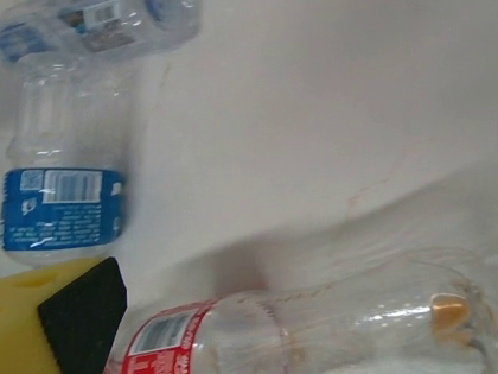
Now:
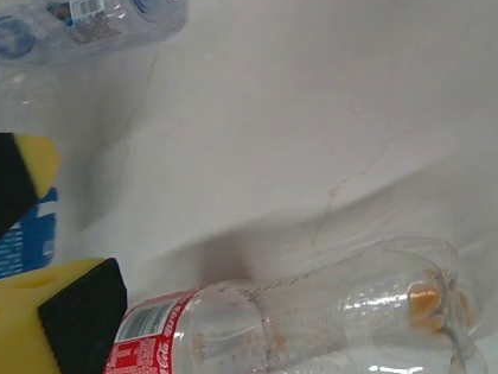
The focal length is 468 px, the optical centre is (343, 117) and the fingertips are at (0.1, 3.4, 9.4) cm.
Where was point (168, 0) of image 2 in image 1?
[183, 8]
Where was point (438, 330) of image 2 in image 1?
[467, 343]
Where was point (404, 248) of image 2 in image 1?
[429, 259]
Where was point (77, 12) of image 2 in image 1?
[92, 20]
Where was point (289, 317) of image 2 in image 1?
[310, 329]
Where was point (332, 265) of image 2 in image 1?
[351, 275]
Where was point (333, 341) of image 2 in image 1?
[356, 354]
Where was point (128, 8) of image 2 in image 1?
[143, 16]
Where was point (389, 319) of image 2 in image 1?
[412, 332]
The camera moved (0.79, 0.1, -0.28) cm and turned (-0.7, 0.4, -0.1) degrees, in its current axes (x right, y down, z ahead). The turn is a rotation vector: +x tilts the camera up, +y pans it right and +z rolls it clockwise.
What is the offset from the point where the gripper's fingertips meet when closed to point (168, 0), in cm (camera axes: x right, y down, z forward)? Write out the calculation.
In image 1: (183, 8)
Lens distortion: small
Corrected for the turn = (183, 8) rotated by (0.7, -0.4, 0.1) degrees = (179, 1)
Shift in x = 179 - 168 = 11 px
Pixels from centre = 179 - 343 = -164 px
Depth = (focal length * move right - pixels from centre * move ahead) / shift = (468 * 0.79 - (-164) * (-0.28)) / 11 = (369.72 - 45.92) / 11 = 323.8 / 11 = 29.4 cm
Right of the camera = (x - centre x) * depth / focal length = (168 - 343) * 29.4 / 468 = -11.0 cm
Down from the camera = (y - centre y) * depth / focal length = (0 - 117) * 29.4 / 468 = -7.3 cm
Offset = (right, down, depth) - fingertips = (-11.0, -7.3, 29.4) - (0.1, 3.4, 9.4) = (-11.1, -10.7, 20.0) cm
Between the fingers? no
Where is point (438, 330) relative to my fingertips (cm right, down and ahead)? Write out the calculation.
In image 1: (467, 343)
Lens distortion: small
Corrected for the turn = (467, 343) rotated by (0.7, -0.4, 0.1) degrees = (462, 336)
Shift in x = 462 - 438 = 24 px
Pixels from centre = 462 - 343 = 119 px
Depth = (focal length * move right - pixels from centre * move ahead) / shift = (468 * 0.79 - 119 * (-0.28)) / 24 = (369.72 - (-33.32)) / 24 = 403.04 / 24 = 16.8 cm
Right of the camera = (x - centre x) * depth / focal length = (438 - 343) * 16.8 / 468 = 3.4 cm
Down from the camera = (y - centre y) * depth / focal length = (330 - 117) * 16.8 / 468 = 7.6 cm
Offset = (right, down, depth) - fingertips = (3.4, 7.6, 16.8) - (0.1, 3.4, 9.4) = (3.3, 4.2, 7.4) cm
Between the fingers? no
